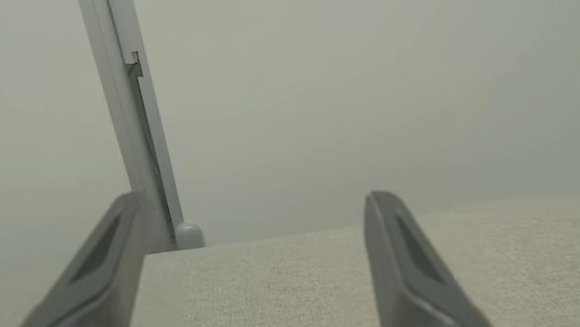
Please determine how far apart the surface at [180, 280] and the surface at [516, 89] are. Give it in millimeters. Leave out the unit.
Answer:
537
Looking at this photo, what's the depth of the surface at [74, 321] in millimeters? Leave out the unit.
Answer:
74
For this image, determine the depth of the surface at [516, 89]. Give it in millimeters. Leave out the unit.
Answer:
737
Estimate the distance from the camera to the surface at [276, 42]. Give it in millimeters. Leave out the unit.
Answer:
703
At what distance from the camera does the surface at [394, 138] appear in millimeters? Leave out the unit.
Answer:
758
